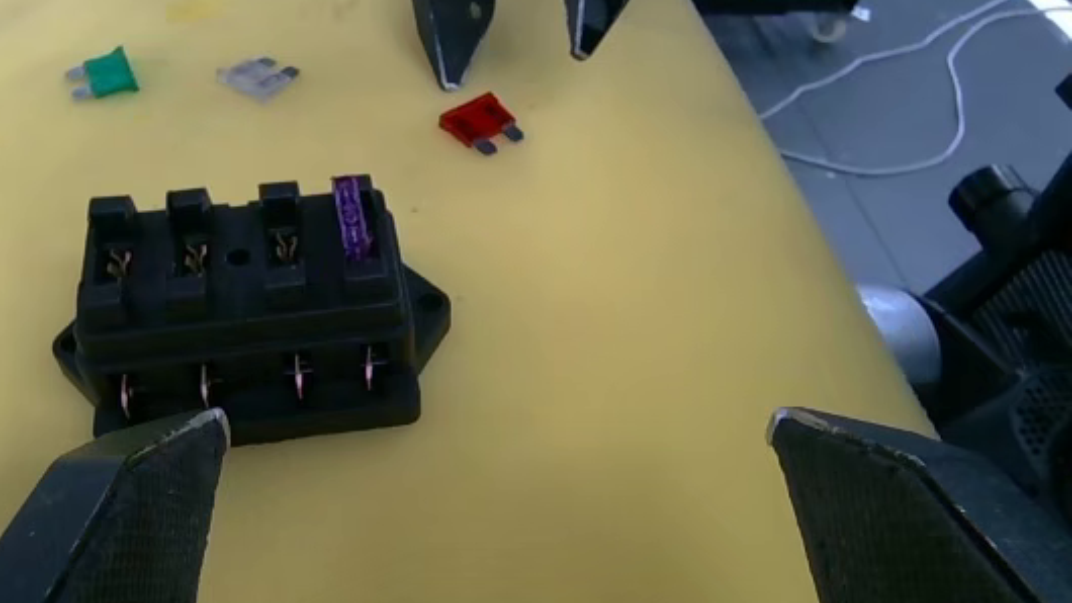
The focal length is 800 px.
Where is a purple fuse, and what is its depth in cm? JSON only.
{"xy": [354, 233], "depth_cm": 14.5}
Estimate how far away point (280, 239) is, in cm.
15.2
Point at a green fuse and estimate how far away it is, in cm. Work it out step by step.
Position in the image: (104, 75)
Endpoints: (71, 90), (130, 67)
Size in the image = √((130 - 71)² + (90 - 67)²) = 63 px
Actual size ≈ 1.8 cm
Distance from the camera = focal length × actual size / size in the image = 800 × 1.8 / 63 = 22.9 cm
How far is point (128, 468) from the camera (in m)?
0.073
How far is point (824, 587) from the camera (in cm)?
9.0
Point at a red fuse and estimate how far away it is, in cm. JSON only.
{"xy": [480, 120], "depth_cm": 21.6}
